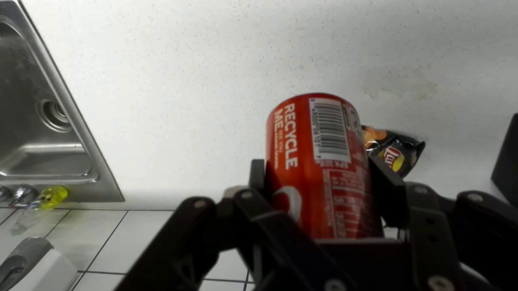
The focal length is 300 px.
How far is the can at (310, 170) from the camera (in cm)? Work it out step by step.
True span ≈ 5.1 cm
Endpoints: (266, 179), (367, 160)
Span in pixels = √((367 - 266)² + (179 - 160)²) = 103 px
Depth = focal length × true span / span in pixels = 300 × 5.1 / 103 = 14.9 cm
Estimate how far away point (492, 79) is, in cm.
53.5
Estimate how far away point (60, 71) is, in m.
0.66
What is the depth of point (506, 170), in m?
0.60
